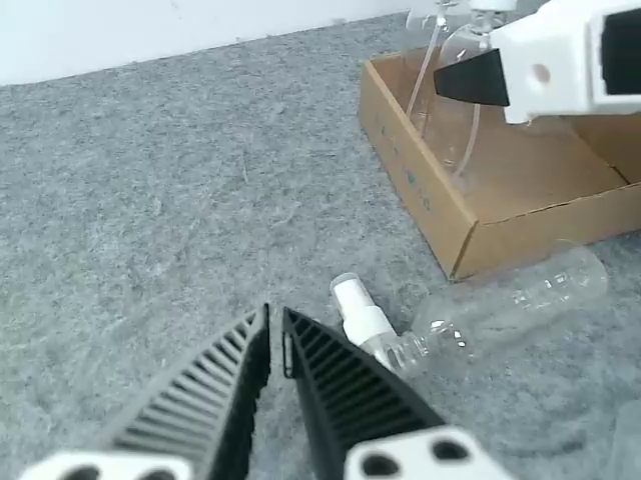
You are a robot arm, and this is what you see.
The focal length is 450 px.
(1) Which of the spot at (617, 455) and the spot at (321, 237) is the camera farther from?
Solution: The spot at (321, 237).
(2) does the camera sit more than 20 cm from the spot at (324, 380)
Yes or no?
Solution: No.
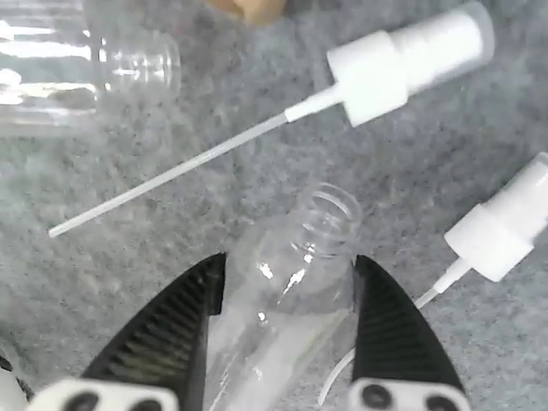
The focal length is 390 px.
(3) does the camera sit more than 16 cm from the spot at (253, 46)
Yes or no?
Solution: No.
